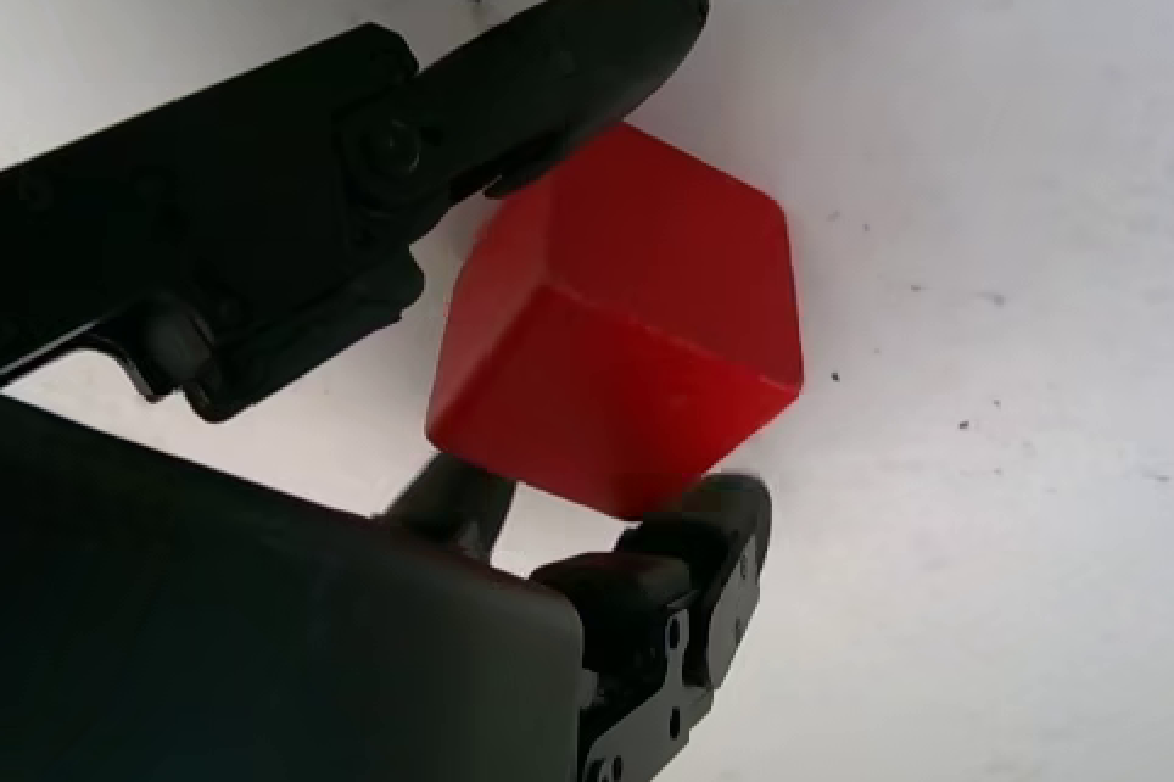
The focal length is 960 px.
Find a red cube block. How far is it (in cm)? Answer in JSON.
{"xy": [622, 344], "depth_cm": 14.1}
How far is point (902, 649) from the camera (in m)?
0.30
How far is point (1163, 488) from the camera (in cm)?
23.0
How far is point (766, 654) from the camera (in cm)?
31.8
